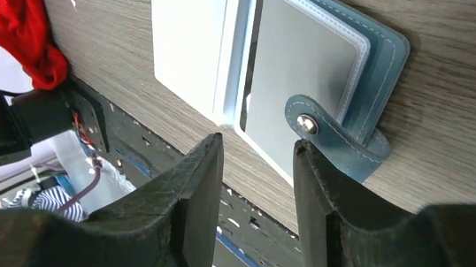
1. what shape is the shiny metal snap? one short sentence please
the snap is round.
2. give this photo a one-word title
cardholder
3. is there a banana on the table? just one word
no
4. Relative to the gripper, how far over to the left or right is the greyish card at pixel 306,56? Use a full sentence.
For the fingers to line up with the greyish card at pixel 306,56, the hand should shift 2.0 centimetres right.
